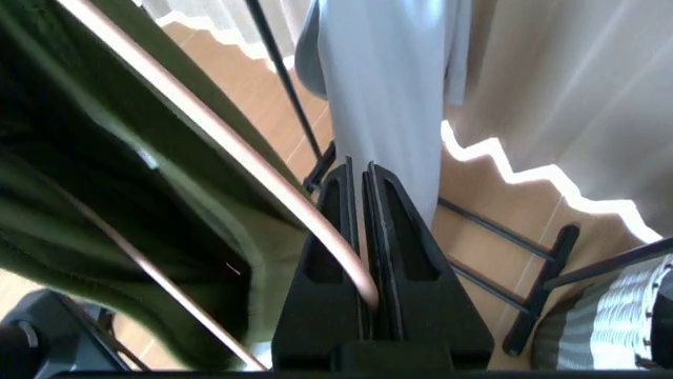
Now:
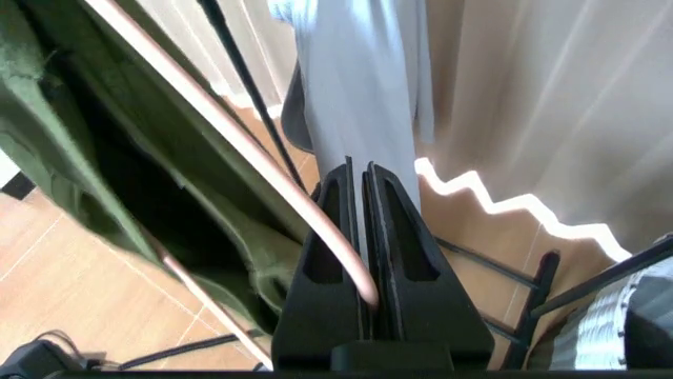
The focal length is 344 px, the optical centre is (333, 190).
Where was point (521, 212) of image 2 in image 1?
[542, 182]
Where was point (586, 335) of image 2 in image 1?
[606, 312]
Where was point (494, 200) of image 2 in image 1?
[515, 170]
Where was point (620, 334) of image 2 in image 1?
[649, 314]
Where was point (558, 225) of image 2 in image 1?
[581, 199]
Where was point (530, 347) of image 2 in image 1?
[539, 318]
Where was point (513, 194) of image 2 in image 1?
[535, 164]
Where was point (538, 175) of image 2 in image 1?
[564, 148]
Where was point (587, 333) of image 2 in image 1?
[607, 310]
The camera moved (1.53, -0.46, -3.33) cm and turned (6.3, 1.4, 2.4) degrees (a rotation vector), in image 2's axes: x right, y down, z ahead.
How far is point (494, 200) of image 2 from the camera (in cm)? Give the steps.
Match in image 1: (515, 170)
Lens distortion: small
Without the rotation = (515, 170) rotated by (-6.3, -1.4, -2.4) degrees = (504, 201)
Disparity in x = 504 - 494 = 10 px
Pixels from centre = 504 - 333 = 171 px
Depth = (focal length × move right - pixels from centre × move ahead) / disparity = (344 × 1.53 - 171 × (-3.33)) / 10 = (526.32 - (-569.43)) / 10 = 1095.75 / 10 = 109.6 cm
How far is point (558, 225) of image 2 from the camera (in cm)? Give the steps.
Match in image 1: (581, 199)
Lens distortion: small
Without the rotation = (581, 199) rotated by (-6.3, -1.4, -2.4) degrees = (571, 226)
Disparity in x = 571 - 558 = 13 px
Pixels from centre = 571 - 333 = 238 px
Depth = (focal length × move right - pixels from centre × move ahead) / disparity = (344 × 1.53 - 238 × (-3.33)) / 13 = (526.32 - (-792.54)) / 13 = 1318.86 / 13 = 101.5 cm
